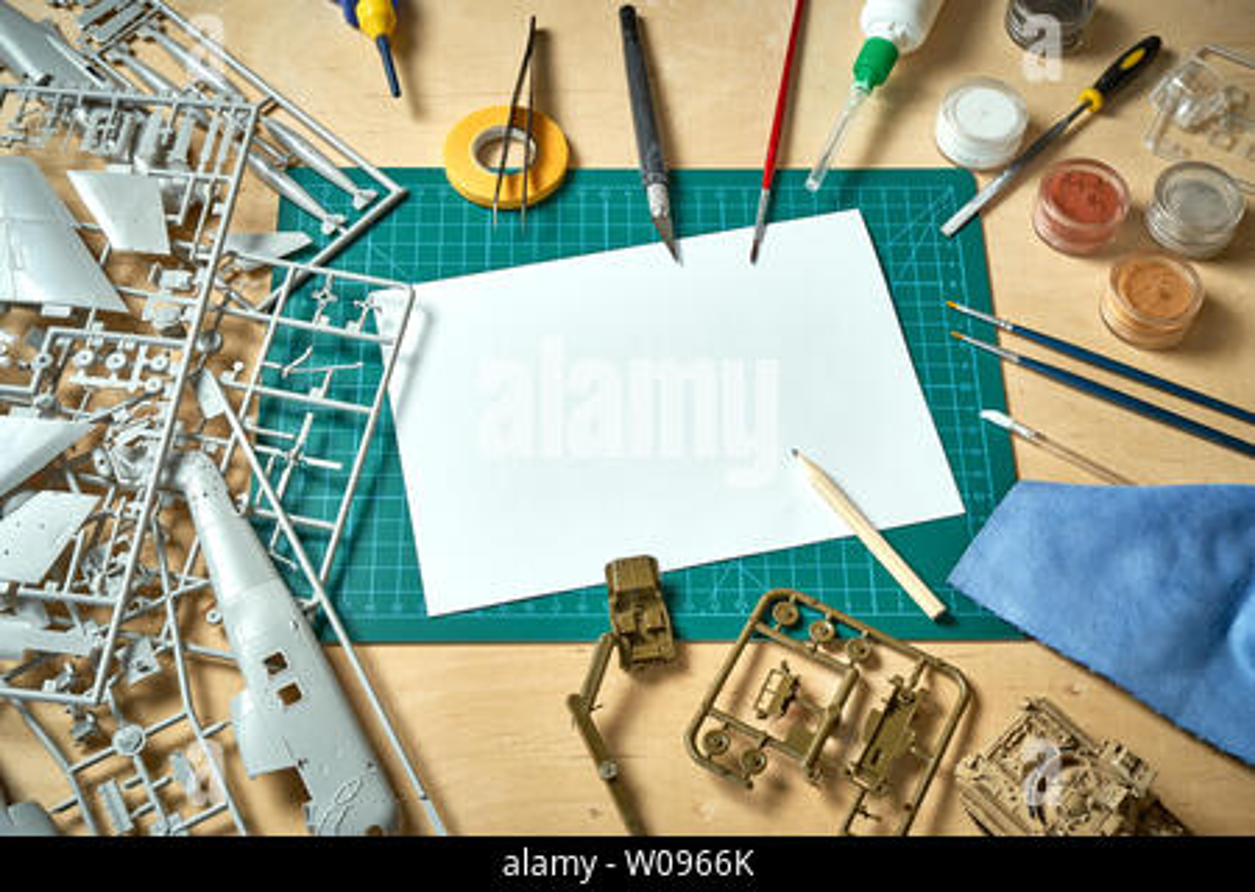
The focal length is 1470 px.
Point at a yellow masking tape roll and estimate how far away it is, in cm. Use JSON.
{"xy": [486, 151], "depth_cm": 90.0}
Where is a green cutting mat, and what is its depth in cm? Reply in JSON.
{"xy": [612, 227], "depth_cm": 88.9}
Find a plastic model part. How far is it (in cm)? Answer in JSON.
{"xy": [283, 673], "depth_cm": 76.0}
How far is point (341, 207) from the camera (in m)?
0.885
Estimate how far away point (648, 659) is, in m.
0.785
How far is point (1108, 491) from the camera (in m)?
0.814
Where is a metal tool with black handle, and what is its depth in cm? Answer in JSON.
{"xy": [1055, 132], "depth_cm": 89.4}
